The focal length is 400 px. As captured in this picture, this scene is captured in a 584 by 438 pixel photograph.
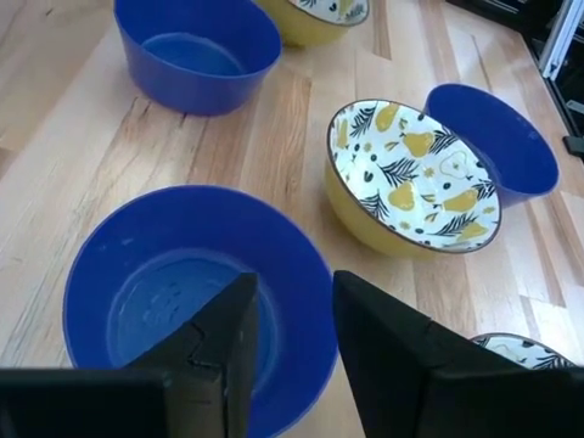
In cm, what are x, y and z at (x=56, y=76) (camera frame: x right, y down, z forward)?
(-16.8, -10.2, 26.8)

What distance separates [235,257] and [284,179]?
84 mm

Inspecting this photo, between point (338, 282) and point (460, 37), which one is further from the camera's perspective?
point (460, 37)

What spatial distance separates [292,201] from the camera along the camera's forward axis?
28.2 cm

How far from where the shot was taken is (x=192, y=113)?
0.957 ft

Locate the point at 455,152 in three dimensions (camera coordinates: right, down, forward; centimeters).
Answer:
(11.7, -4.8, 29.3)

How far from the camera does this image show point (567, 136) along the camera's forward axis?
18.74 inches

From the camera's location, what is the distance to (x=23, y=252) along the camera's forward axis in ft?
0.644

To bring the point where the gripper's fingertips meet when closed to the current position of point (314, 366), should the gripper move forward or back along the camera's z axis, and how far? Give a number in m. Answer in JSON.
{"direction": "forward", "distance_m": 0.079}

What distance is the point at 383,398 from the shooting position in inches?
2.98

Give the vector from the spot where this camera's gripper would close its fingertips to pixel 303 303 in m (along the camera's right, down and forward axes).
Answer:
(0.004, 0.025, 0.101)

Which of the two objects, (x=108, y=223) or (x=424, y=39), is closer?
(x=108, y=223)

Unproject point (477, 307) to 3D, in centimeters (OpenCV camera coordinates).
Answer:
(13.1, 6.3, 28.9)

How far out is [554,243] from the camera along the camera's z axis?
0.362 m

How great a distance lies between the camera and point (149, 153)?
0.854 ft

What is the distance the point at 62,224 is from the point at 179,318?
0.281 feet

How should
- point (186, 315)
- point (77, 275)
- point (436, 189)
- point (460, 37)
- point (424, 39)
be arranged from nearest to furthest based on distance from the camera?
1. point (77, 275)
2. point (186, 315)
3. point (436, 189)
4. point (424, 39)
5. point (460, 37)

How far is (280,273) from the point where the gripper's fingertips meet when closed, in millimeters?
111

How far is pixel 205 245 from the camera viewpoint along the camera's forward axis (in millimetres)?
224

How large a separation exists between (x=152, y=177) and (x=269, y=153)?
91mm

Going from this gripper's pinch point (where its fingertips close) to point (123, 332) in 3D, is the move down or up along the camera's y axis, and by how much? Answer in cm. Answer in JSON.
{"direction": "down", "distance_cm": 3.7}

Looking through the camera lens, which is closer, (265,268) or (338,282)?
(338,282)

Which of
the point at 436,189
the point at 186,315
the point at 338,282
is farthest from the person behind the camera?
the point at 436,189

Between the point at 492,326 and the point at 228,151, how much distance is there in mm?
224

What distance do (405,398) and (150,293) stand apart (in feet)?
0.558

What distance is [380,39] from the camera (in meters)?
0.464
